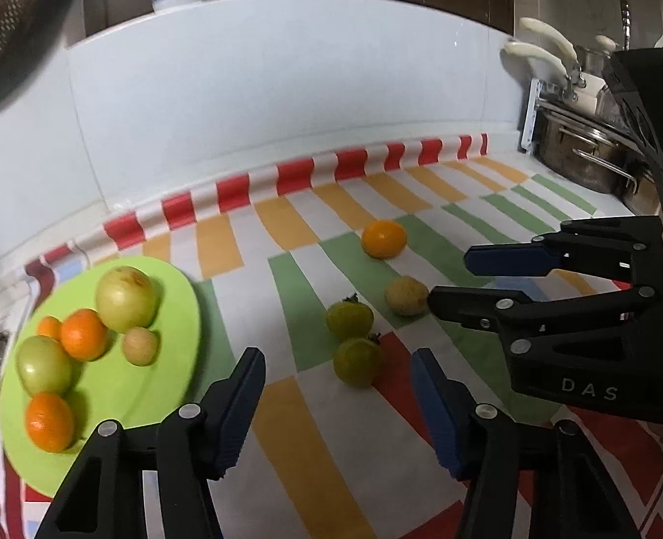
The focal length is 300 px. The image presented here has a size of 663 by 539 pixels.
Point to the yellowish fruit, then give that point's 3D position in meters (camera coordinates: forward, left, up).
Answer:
(407, 295), at (0.190, -0.049, -0.017)

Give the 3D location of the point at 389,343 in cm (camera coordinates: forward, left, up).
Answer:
(18.5, -3.7, -4.7)

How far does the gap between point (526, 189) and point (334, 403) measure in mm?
393

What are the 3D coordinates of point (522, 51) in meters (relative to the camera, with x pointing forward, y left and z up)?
(0.334, -0.327, 0.382)

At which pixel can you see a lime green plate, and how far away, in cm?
[165, 384], 14.8 cm

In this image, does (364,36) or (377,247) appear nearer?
(377,247)

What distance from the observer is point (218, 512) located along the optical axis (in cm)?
10.4

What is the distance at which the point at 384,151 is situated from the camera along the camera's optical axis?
1.215ft

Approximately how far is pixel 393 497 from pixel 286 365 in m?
0.100

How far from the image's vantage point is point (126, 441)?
0.199ft

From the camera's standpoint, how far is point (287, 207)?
12.87 inches

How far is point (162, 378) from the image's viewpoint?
0.500 feet

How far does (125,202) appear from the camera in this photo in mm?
281

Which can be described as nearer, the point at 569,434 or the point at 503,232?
the point at 569,434

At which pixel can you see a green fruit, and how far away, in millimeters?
[358,361], 154 millimeters

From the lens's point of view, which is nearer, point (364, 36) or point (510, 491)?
point (510, 491)

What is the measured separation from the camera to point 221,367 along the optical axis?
0.174m

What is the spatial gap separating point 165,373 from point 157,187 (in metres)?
0.231

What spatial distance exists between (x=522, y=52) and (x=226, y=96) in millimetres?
486

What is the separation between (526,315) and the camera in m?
0.090
